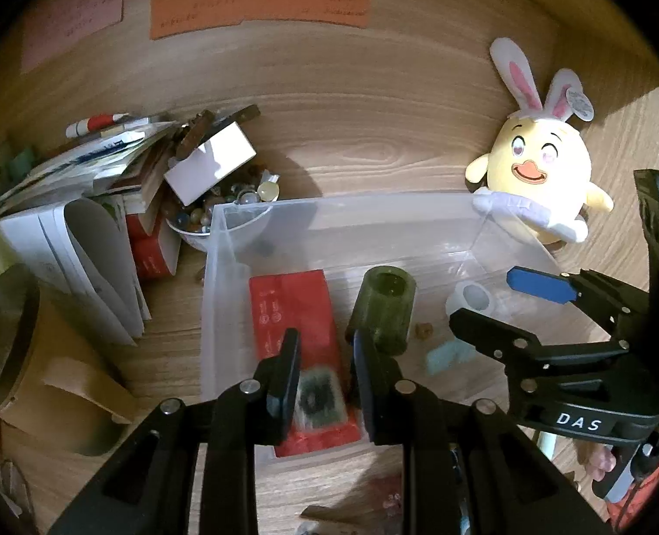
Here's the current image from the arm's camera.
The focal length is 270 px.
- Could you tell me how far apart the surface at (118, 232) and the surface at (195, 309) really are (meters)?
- The distance is about 0.091 meters.
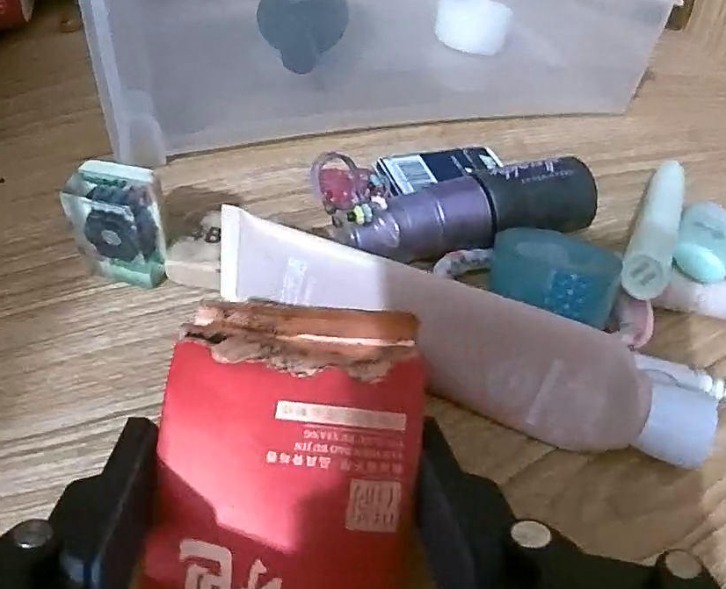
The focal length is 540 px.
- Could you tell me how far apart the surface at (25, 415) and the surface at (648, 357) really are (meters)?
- The distance is about 0.177 meters.
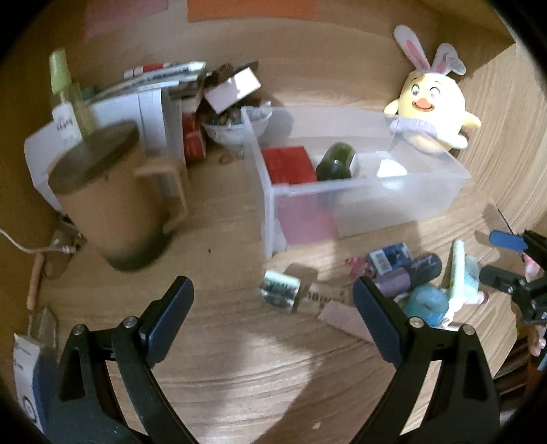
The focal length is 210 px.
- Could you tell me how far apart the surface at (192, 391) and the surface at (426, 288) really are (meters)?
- The distance is about 0.203 meters.
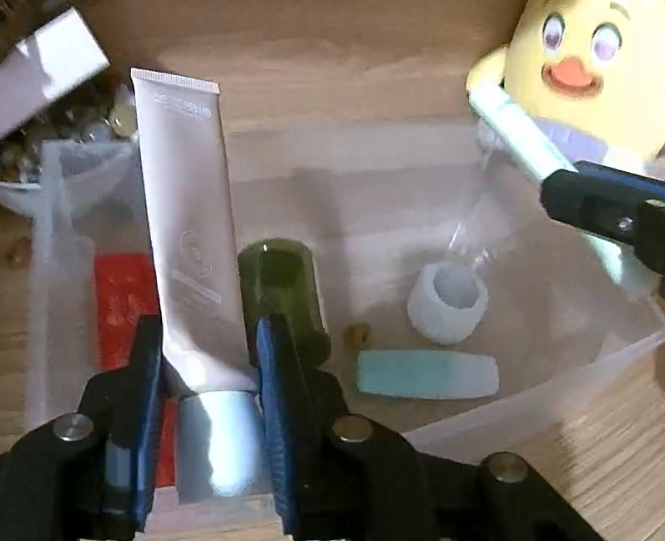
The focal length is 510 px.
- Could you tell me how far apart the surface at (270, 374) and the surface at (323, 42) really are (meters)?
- The distance is about 0.302 meters.
